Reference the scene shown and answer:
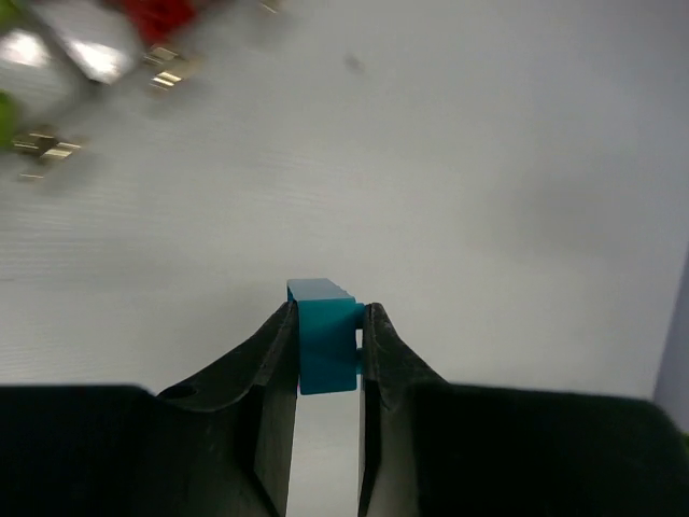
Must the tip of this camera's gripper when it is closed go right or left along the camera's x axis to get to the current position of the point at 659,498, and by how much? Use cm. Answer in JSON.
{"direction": "right", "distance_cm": 2.8}

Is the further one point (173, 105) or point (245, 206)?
point (245, 206)

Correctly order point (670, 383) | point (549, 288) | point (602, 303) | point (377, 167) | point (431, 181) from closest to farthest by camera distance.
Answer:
point (377, 167) < point (431, 181) < point (549, 288) < point (602, 303) < point (670, 383)

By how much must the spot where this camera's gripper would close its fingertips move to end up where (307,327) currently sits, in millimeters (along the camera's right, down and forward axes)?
(-5, 3, -15)

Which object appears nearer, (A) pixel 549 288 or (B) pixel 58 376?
(B) pixel 58 376

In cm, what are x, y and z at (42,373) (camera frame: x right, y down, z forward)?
(-18.9, 6.8, 26.3)

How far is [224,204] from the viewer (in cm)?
29.6

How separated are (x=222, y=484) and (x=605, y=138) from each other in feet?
1.82

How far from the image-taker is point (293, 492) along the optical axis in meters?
0.37

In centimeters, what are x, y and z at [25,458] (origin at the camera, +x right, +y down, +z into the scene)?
(-2.3, 1.4, 3.1)

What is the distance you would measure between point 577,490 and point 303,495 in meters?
0.40

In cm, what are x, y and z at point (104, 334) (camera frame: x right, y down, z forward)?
(-15.6, 4.6, 27.6)

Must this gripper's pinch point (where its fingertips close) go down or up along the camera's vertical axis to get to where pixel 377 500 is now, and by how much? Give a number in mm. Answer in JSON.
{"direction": "down", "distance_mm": 27}

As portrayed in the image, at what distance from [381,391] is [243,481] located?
1.13 inches

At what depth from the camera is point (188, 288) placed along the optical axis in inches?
11.63

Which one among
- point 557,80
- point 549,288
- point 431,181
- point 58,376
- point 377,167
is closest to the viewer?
point 58,376

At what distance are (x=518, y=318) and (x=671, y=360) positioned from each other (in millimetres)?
396

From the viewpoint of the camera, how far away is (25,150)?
0.24 metres

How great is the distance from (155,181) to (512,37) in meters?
0.34

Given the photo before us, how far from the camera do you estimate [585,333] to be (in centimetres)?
53.6

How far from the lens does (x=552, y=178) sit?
17.71 inches

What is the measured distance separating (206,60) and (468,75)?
0.747ft

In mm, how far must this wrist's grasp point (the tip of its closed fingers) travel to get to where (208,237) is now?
173

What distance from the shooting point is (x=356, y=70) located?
322mm

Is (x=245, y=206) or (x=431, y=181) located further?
(x=431, y=181)

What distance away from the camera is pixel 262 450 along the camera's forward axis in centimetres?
8.5

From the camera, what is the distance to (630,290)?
56.6 centimetres
